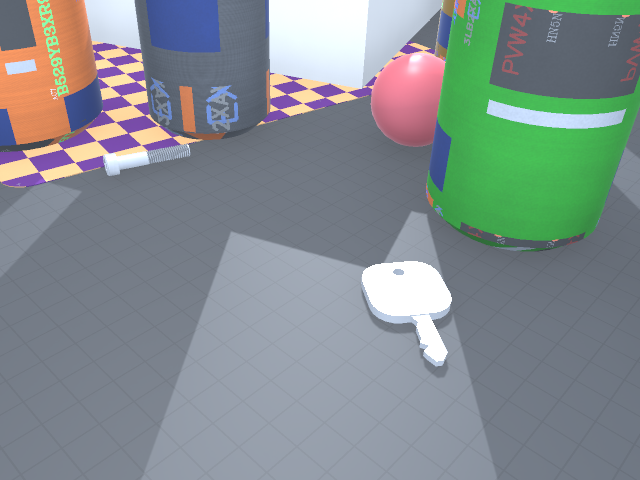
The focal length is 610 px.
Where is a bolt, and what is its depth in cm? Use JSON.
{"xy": [143, 158], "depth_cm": 26.2}
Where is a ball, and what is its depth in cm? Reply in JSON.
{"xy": [408, 98], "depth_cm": 26.5}
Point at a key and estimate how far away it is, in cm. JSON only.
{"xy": [410, 300], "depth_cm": 19.5}
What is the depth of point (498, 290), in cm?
20.6
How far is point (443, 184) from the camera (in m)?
0.23
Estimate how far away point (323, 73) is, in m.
0.36
